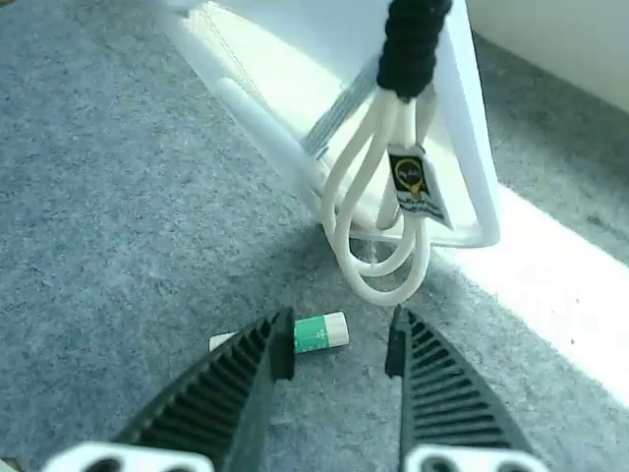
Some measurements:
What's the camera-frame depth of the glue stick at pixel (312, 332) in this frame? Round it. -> 25 centimetres
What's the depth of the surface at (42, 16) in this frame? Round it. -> 45 centimetres
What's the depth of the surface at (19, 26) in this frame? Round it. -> 44 centimetres
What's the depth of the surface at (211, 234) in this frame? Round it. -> 31 centimetres
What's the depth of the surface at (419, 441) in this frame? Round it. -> 8 centimetres
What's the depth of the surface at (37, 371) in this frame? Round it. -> 26 centimetres
